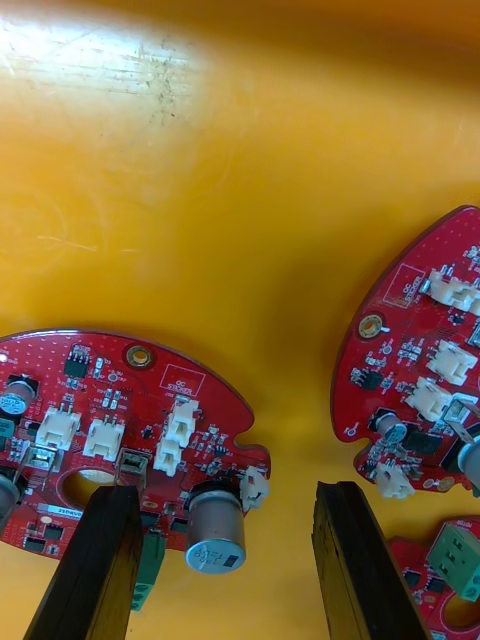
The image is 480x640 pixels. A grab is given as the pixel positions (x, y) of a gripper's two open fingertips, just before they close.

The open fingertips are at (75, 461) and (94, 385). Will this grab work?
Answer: Yes

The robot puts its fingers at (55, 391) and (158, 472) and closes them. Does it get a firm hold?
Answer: No

